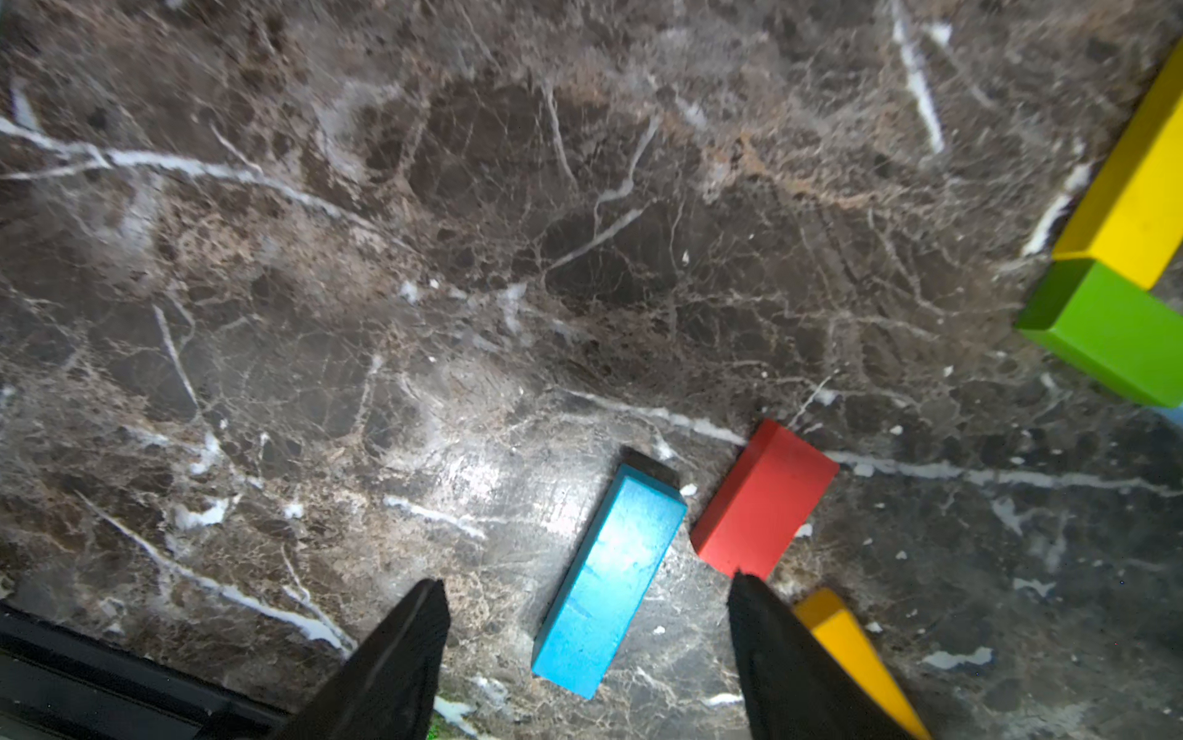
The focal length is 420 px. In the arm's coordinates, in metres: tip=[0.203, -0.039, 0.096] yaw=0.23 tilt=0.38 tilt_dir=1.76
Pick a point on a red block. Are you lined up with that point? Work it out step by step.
Red block: at (766, 499)
Where the gripper would land: (578, 464)
Gap right in the picture ≈ 0.075 m
Gap up in the picture ≈ -0.008 m
Picture right, in the arm's axes = (cos(yaw), sin(yaw)) = (cos(0.23), sin(0.23)) = (0.974, 0.228)
Picture up, in the arm's axes = (-sin(yaw), cos(yaw)) = (-0.228, 0.974)
Move = gap right × picture right + gap up × picture up = 0.075 × (0.974, 0.228) + (-0.008) × (-0.228, 0.974) = (0.075, 0.009) m
Target = tip + move = (0.203, -0.039) + (0.075, 0.009) = (0.278, -0.030) m
Length of the move = √(0.075² + 0.009²) = 0.076 m
Lined up (within 0.02 m)? 0.076 ≥ 0.02, so no
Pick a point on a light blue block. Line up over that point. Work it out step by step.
Light blue block: at (638, 517)
Where the gripper would land: (578, 464)
Gap right in the picture ≈ 0.024 m
Gap up in the picture ≈ -0.016 m
Picture right, in the arm's axes = (cos(yaw), sin(yaw)) = (cos(0.23), sin(0.23)) = (0.974, 0.228)
Picture up, in the arm's axes = (-sin(yaw), cos(yaw)) = (-0.228, 0.974)
Move = gap right × picture right + gap up × picture up = 0.024 × (0.974, 0.228) + (-0.016) × (-0.228, 0.974) = (0.027, -0.010) m
Target = tip + move = (0.203, -0.039) + (0.027, -0.010) = (0.230, -0.049) m
Length of the move = √(0.027² + (-0.010)²) = 0.029 m
Lined up already (within 0.02 m)? 0.029 ≥ 0.02, so no
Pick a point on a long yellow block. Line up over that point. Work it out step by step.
Long yellow block: at (823, 612)
Where the gripper would land: (578, 464)
Gap right in the picture ≈ 0.106 m
Gap up in the picture ≈ -0.059 m
Picture right, in the arm's axes = (cos(yaw), sin(yaw)) = (cos(0.23), sin(0.23)) = (0.974, 0.228)
Picture up, in the arm's axes = (-sin(yaw), cos(yaw)) = (-0.228, 0.974)
Move = gap right × picture right + gap up × picture up = 0.106 × (0.974, 0.228) + (-0.059) × (-0.228, 0.974) = (0.117, -0.033) m
Target = tip + move = (0.203, -0.039) + (0.117, -0.033) = (0.320, -0.072) m
Length of the move = √(0.117² + (-0.033)²) = 0.122 m
Lined up already (within 0.02 m)? 0.122 ≥ 0.02, so no
